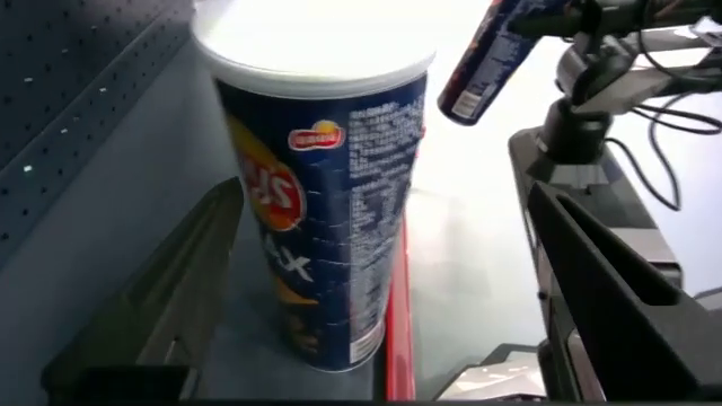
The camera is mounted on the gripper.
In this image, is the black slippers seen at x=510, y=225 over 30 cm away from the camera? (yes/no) Not in the image
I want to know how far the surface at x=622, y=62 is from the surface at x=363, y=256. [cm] ~40.4 cm
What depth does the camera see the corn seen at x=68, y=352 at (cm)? Not in this picture
